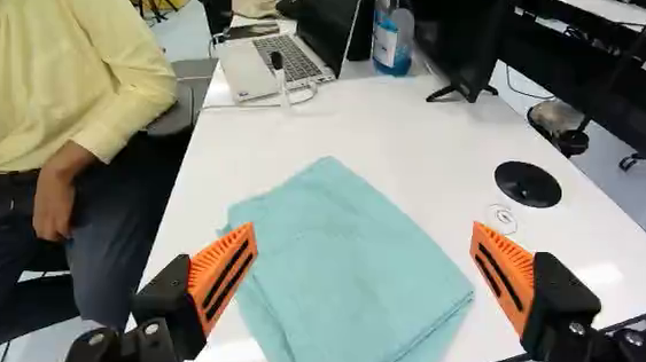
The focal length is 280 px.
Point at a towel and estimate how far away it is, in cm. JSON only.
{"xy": [355, 301], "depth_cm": 27.4}
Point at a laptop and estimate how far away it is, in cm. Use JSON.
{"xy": [314, 52], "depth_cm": 70.4}
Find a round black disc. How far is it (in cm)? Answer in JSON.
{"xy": [523, 181], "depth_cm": 39.9}
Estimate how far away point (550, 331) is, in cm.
10.7
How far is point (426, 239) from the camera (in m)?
0.322
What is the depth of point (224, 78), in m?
0.620
